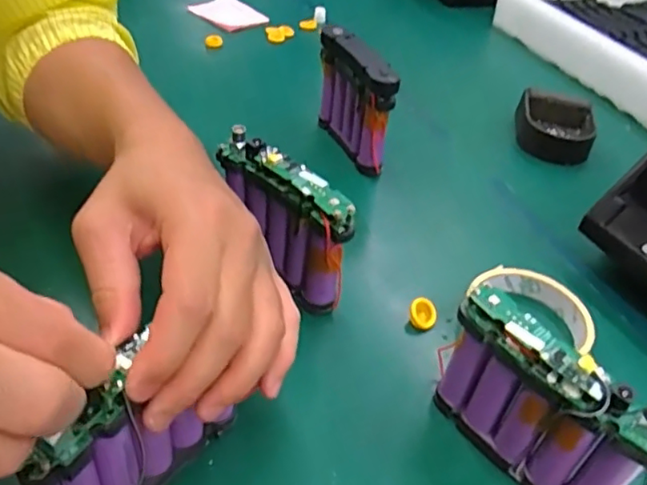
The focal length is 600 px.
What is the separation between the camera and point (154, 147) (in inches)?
12.08

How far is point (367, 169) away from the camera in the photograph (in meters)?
0.555

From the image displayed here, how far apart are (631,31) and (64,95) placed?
72.6cm

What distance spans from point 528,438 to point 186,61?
582mm

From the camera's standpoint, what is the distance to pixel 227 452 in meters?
0.333

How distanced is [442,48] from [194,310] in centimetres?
79.3

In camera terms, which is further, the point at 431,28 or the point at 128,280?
the point at 431,28

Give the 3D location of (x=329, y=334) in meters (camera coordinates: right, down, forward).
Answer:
(0.004, 0.063, 0.411)

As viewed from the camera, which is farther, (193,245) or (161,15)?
(161,15)

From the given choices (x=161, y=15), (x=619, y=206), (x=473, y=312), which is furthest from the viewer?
(x=161, y=15)

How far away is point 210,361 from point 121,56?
26.3 cm

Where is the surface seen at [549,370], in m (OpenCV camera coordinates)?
(0.111, 0.063, 0.294)

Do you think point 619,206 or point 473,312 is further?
point 619,206

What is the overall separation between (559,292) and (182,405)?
293 mm

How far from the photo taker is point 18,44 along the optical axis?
42.1cm

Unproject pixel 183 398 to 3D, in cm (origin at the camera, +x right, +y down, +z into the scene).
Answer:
(-6.1, 6.8, 26.1)

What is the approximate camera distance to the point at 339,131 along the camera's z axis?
1.939 feet

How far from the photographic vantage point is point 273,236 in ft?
1.412

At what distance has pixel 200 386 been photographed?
0.858 ft

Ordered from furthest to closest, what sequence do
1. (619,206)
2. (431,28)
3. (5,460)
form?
(431,28) → (619,206) → (5,460)

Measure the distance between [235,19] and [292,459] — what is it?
2.185 feet

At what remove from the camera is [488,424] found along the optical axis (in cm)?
34.7

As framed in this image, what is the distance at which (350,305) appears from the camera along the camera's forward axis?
0.440 meters
